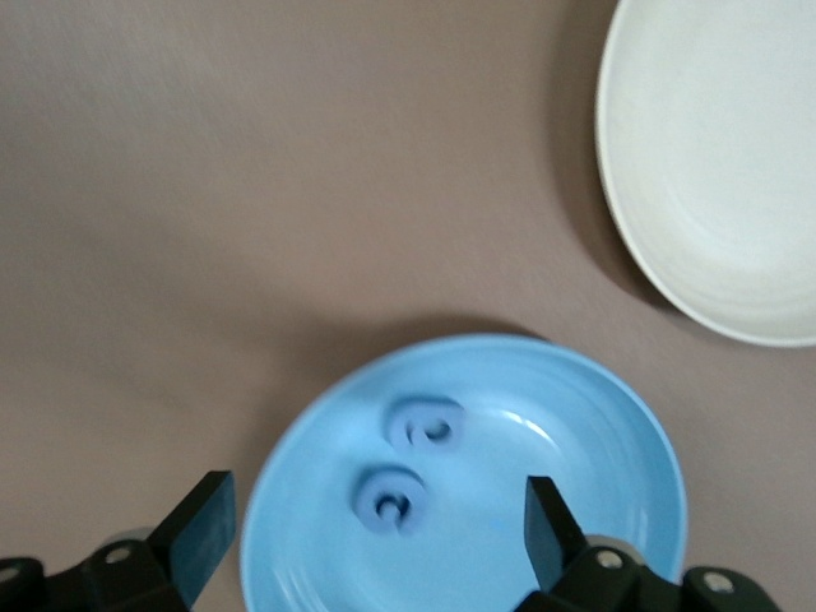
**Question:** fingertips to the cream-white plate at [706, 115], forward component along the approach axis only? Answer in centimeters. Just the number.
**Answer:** 6.5

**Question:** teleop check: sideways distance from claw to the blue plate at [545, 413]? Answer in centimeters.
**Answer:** right 7.2

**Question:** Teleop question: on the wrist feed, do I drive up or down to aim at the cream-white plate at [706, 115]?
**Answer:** up

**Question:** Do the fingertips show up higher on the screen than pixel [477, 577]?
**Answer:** yes

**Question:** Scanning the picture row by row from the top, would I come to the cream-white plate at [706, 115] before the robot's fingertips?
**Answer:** yes

